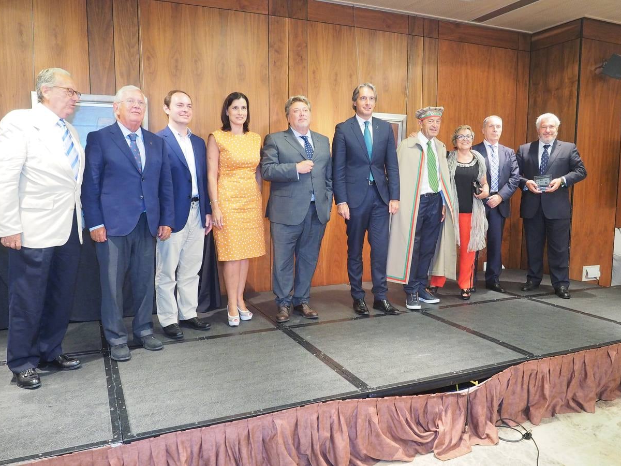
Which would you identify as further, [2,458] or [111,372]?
[111,372]

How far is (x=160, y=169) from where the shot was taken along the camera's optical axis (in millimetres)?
2884

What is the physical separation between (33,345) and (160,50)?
8.40ft

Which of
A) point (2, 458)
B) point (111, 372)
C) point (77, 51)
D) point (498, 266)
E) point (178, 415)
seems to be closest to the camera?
point (2, 458)

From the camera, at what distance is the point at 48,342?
102 inches

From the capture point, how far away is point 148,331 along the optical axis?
2.97m

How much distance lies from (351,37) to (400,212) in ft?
6.52

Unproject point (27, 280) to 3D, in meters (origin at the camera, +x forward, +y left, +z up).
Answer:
(2.38, 1.39, -0.24)

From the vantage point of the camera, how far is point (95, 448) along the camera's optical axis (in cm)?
191

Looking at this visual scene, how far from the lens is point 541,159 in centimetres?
437

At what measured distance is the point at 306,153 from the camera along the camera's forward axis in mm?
3422

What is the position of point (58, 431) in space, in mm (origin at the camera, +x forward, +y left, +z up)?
(2009, 1046, -825)

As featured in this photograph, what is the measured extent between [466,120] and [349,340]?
3265 millimetres

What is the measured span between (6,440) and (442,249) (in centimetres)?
319

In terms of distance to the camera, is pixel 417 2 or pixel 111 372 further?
pixel 417 2

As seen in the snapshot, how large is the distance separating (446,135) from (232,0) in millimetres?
2570

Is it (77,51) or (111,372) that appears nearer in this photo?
(111,372)

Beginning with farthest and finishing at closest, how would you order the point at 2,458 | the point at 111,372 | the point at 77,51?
the point at 77,51 > the point at 111,372 > the point at 2,458

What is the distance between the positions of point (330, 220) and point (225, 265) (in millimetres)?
1613

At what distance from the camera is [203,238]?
129 inches

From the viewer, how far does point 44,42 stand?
364 cm

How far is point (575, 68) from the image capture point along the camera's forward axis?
17.0 ft

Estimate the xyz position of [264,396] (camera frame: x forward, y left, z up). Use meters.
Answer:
(2.34, 0.22, -0.79)
